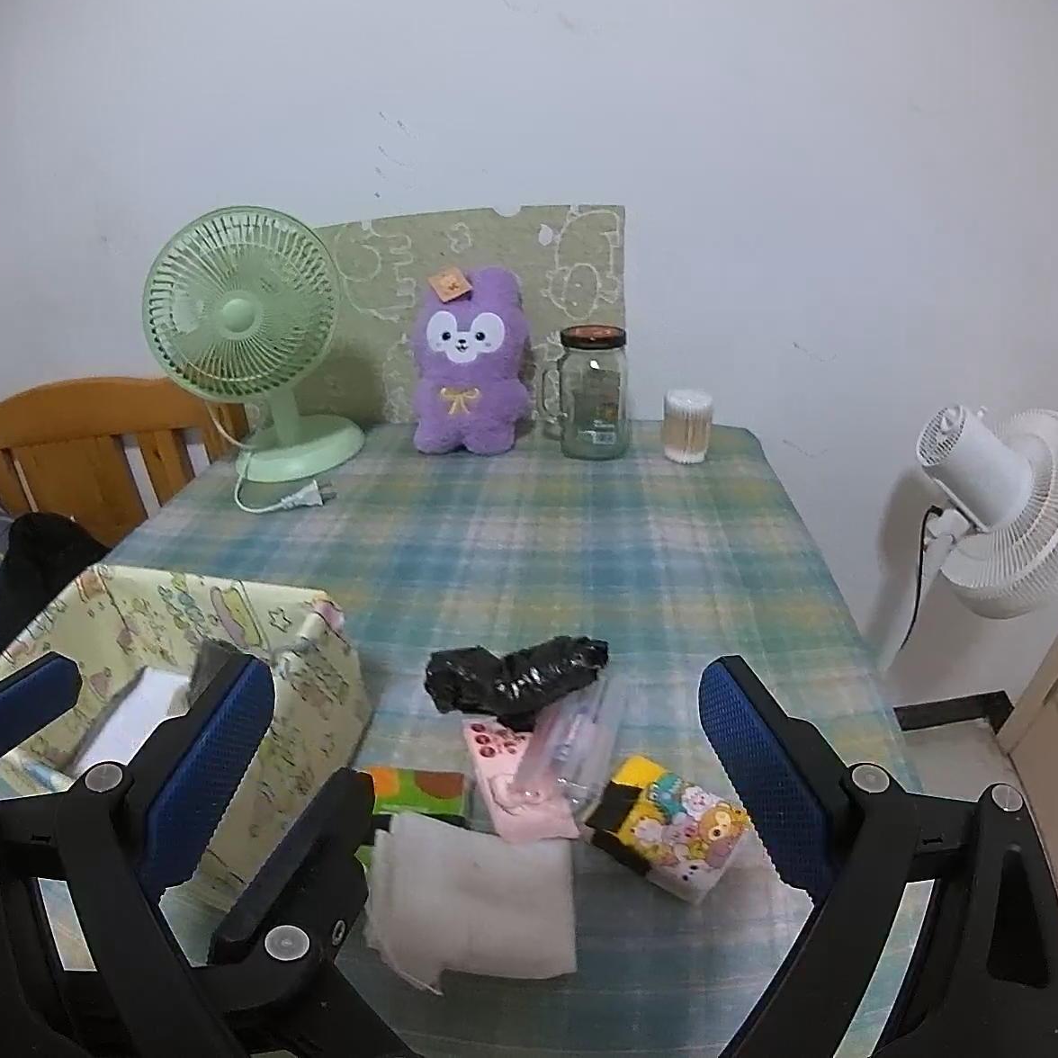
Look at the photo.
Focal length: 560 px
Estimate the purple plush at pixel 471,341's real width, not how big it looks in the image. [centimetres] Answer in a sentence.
The physical width of the purple plush at pixel 471,341 comes out to 12.2 centimetres.
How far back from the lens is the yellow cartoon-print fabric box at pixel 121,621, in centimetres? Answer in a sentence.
From where the picture was taken, the yellow cartoon-print fabric box at pixel 121,621 is about 32.2 centimetres away.
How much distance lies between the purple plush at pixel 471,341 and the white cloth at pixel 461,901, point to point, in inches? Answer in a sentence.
The distance from the purple plush at pixel 471,341 to the white cloth at pixel 461,901 is 21.6 inches.
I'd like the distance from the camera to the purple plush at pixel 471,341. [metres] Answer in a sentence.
The purple plush at pixel 471,341 appears at a camera distance of 0.607 metres.
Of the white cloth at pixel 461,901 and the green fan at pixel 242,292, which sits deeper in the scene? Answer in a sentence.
Of the white cloth at pixel 461,901 and the green fan at pixel 242,292, the camera is farther from the green fan.
